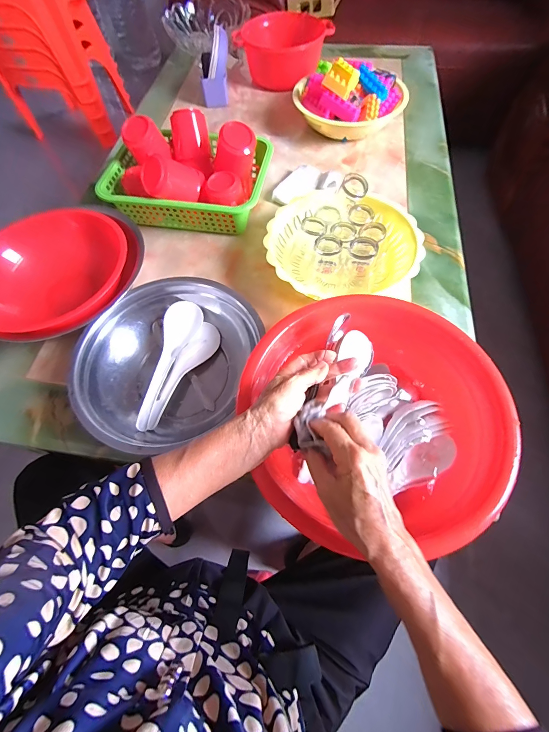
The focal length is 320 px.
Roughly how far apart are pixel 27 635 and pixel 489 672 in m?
0.309

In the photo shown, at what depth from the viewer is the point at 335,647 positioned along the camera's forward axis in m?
0.412

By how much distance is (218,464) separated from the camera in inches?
12.18

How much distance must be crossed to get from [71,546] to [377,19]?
70.29 inches

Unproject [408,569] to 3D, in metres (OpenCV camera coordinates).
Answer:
(0.101, 0.152, 0.238)

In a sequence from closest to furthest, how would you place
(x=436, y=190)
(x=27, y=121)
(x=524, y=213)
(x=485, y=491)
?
1. (x=485, y=491)
2. (x=436, y=190)
3. (x=524, y=213)
4. (x=27, y=121)

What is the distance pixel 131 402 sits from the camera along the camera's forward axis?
0.472m

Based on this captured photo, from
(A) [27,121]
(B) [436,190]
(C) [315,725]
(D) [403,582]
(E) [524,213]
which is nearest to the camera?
(D) [403,582]

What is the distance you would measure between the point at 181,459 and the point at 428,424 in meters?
0.291

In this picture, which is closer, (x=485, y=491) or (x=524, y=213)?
(x=485, y=491)

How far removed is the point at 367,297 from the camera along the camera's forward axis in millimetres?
432

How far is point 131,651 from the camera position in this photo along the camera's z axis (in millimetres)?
263

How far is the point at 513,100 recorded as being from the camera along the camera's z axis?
118.0cm

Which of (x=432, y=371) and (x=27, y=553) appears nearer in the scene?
(x=27, y=553)

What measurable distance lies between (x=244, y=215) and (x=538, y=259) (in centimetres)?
94.0

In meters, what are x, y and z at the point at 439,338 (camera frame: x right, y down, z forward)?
(0.210, -0.036, 0.408)

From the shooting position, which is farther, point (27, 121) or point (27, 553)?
point (27, 121)

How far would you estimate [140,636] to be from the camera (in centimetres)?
28.2

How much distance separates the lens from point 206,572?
1.497 feet

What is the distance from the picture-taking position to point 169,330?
0.494m

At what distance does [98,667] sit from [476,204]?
163.4 cm

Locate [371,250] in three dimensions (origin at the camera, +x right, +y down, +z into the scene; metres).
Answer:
(0.138, -0.163, 0.450)

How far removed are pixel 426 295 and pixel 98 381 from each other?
534mm
